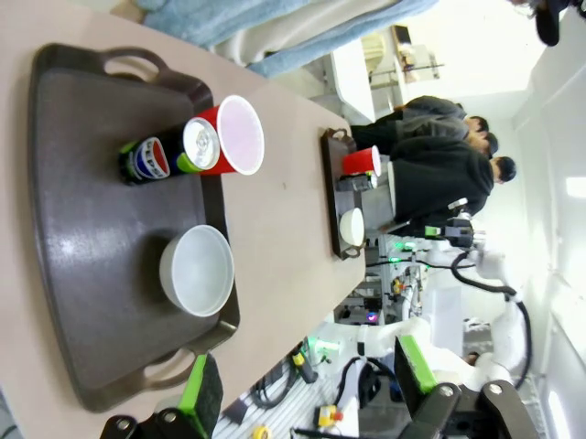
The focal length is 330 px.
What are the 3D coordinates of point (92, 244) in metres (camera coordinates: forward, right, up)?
(0.328, -0.217, -0.020)

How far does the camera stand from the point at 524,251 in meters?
3.492

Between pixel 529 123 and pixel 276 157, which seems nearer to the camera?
pixel 276 157

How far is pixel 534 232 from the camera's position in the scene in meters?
3.204

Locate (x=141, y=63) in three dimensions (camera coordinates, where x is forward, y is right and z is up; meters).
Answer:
(0.380, -0.194, 0.219)

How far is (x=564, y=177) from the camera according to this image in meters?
2.378

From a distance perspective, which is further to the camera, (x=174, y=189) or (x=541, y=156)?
(x=541, y=156)

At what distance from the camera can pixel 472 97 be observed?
11.657ft

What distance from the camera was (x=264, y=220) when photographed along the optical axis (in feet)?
2.190

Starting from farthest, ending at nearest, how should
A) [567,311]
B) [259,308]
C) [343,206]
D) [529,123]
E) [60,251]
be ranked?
[529,123]
[567,311]
[343,206]
[259,308]
[60,251]

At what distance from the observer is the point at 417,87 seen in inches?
155.90

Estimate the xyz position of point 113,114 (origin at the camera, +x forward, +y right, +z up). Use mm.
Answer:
(356, -212, 138)

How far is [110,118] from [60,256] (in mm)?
175

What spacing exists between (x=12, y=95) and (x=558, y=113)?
374.0cm

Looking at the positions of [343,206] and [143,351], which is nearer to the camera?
[143,351]

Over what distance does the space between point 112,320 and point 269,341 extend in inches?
14.04

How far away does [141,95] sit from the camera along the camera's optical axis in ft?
1.295

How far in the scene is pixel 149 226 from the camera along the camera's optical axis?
40.9 centimetres

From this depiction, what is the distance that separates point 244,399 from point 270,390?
0.117 m

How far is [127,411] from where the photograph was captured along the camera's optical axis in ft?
1.113

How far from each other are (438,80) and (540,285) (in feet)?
9.512

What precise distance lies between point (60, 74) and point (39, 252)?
7.71 inches

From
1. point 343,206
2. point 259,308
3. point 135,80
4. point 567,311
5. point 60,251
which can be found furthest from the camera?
point 567,311
